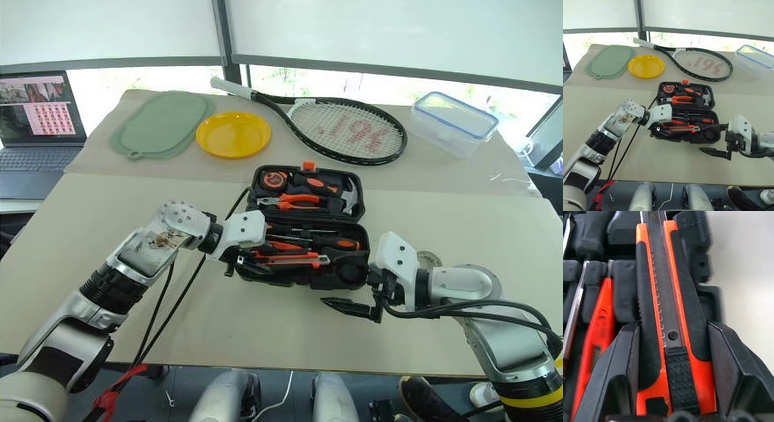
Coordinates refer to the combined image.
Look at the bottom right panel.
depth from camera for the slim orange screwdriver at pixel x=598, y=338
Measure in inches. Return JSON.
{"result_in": 4.1}
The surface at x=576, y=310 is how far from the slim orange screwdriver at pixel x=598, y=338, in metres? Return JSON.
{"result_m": 0.029}
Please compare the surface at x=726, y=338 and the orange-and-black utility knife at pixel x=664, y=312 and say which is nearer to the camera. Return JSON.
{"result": "surface at x=726, y=338"}
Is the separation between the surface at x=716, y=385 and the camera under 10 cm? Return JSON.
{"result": true}
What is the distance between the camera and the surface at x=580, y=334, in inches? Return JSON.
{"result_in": 4.4}
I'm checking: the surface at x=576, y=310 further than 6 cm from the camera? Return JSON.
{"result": true}
